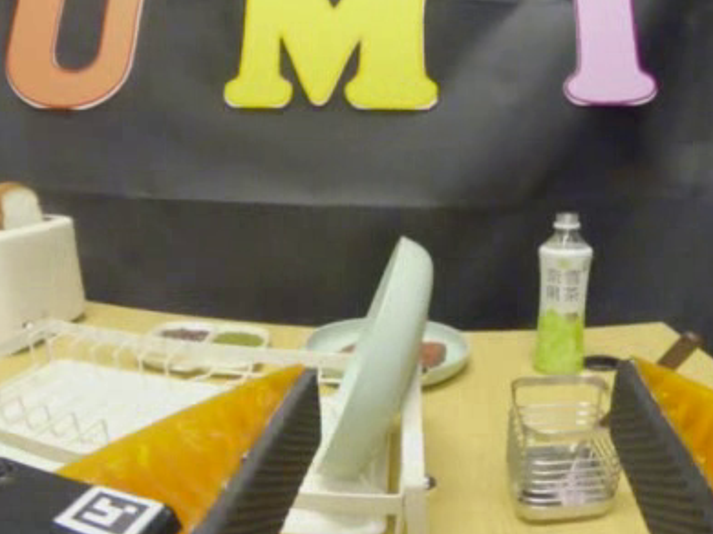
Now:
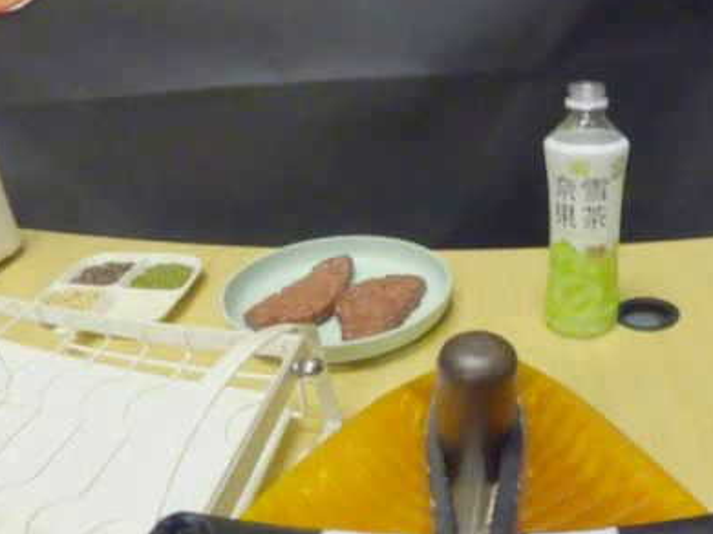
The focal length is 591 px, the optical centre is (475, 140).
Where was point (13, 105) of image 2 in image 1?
[70, 191]
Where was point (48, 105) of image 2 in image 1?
[105, 196]
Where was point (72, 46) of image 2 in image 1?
[134, 150]
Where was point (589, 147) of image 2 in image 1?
[569, 251]
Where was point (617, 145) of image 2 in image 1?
[586, 251]
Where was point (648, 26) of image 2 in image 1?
[596, 178]
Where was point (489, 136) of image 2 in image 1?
[476, 255]
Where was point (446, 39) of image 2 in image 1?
[449, 180]
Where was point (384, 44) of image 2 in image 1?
[403, 181]
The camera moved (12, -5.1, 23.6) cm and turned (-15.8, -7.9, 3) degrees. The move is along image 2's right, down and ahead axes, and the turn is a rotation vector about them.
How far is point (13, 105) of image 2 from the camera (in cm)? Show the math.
Match in image 1: (70, 191)
Lens distortion: too large to triangulate
Depth: about 70.5 cm
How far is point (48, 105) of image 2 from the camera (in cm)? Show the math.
Match in image 1: (105, 196)
Lens distortion: too large to triangulate
Depth: about 70.8 cm
